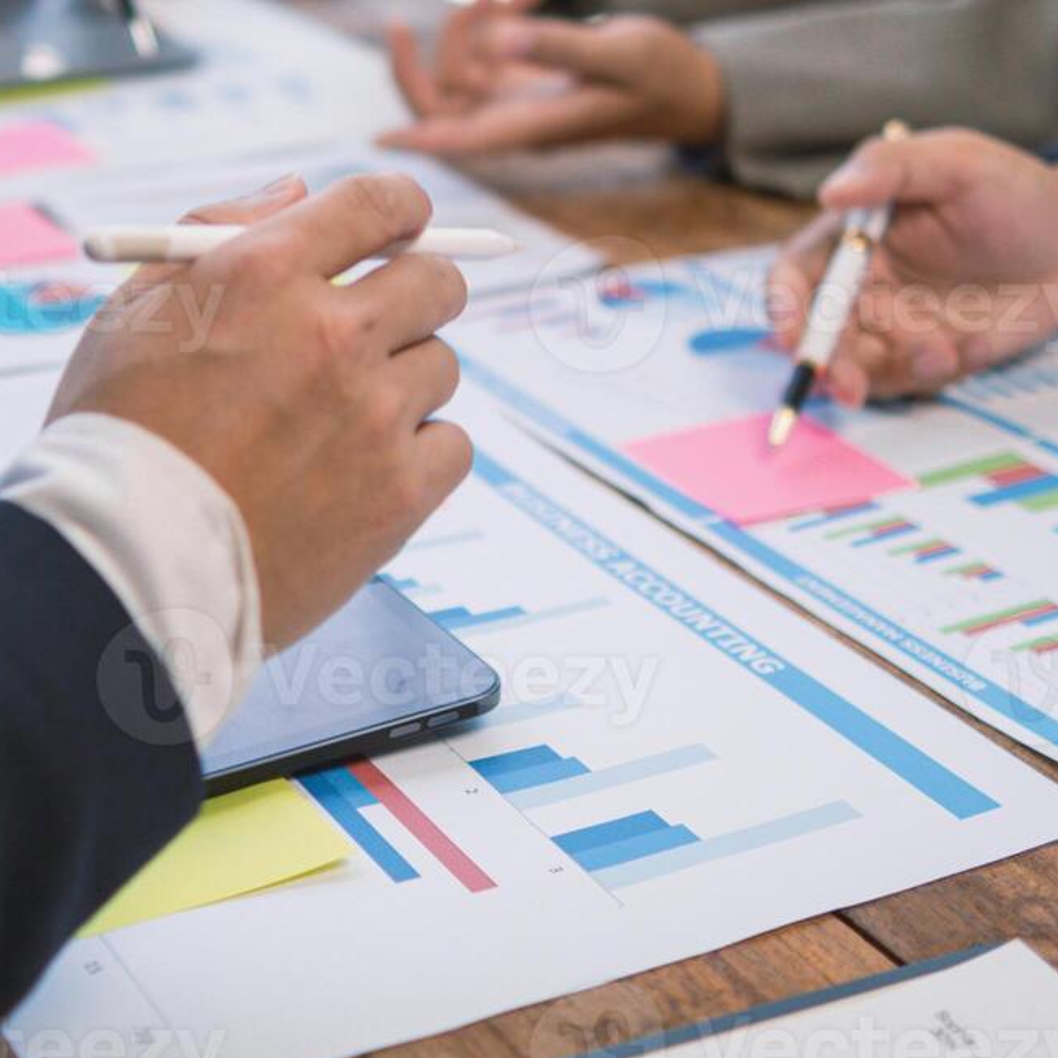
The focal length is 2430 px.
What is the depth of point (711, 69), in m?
1.016
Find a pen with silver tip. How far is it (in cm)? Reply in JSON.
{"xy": [833, 305], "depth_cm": 81.2}
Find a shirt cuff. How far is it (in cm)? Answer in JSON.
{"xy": [154, 550], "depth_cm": 53.3}
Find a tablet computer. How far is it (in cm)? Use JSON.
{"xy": [261, 740], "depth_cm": 61.5}
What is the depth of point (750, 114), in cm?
101.0
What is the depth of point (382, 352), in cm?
57.8
